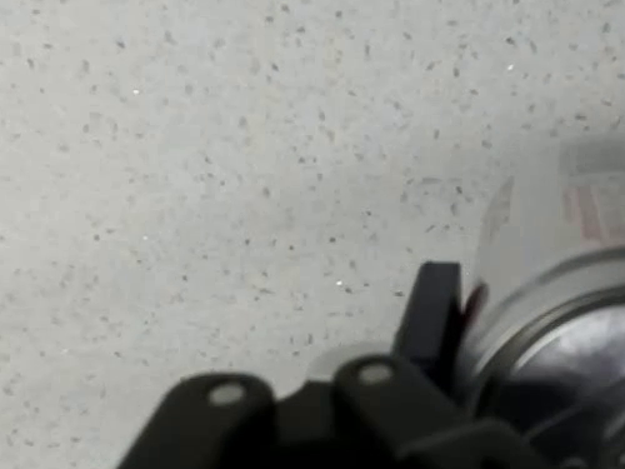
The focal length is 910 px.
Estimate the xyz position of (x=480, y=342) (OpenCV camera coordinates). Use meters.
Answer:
(0.026, 0.017, 0.139)

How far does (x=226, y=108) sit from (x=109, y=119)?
0.130 ft

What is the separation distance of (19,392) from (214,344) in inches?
3.18

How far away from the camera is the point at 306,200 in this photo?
0.306 m

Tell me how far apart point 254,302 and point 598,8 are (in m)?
0.153

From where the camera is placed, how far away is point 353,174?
29.9 centimetres

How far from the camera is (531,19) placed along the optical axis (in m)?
0.266

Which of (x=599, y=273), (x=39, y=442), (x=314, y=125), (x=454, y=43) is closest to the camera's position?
(x=599, y=273)

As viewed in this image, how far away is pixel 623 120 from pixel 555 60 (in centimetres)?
2.9

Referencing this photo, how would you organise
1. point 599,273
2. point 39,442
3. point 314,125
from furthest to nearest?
1. point 39,442
2. point 314,125
3. point 599,273

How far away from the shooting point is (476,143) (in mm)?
285

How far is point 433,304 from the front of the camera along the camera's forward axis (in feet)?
0.500

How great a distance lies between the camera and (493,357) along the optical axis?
0.136 meters

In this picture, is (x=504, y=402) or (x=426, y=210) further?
(x=426, y=210)

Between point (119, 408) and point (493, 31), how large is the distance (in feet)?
0.651

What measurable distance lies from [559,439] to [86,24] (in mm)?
218

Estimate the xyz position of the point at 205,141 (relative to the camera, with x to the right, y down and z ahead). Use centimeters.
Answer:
(-3.4, -3.0, 30.5)

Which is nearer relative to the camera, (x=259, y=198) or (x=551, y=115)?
(x=551, y=115)

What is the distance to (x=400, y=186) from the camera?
29.7 centimetres

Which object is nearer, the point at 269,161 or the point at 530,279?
the point at 530,279

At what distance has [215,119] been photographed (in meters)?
0.301

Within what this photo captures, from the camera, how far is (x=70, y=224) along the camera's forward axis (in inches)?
12.96

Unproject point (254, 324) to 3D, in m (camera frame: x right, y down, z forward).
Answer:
(-0.020, 0.032, 0.330)
